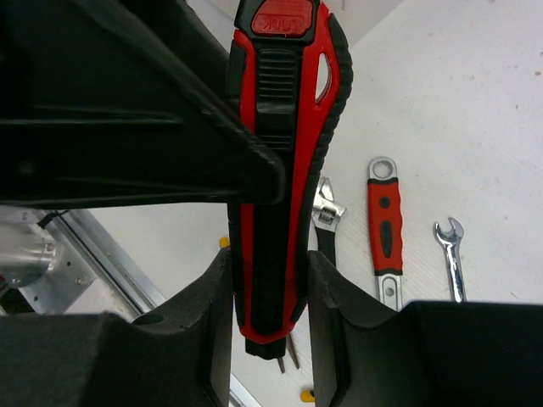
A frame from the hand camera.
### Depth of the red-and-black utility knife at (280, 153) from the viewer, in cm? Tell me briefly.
Close to 10.8 centimetres.

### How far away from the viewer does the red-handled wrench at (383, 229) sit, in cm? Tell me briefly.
Approximately 35.8 centimetres.

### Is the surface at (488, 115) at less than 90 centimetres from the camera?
Yes

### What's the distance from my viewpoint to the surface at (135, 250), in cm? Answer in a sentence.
I'd estimate 41.3 centimetres.

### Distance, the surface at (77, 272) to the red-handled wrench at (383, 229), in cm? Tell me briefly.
Best guess: 37.0 centimetres.

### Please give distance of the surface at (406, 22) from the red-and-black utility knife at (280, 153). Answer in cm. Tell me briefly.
40.4 centimetres

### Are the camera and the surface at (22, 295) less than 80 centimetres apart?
Yes

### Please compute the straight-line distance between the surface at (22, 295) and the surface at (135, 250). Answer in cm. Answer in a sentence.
It comes to 15.3 centimetres.

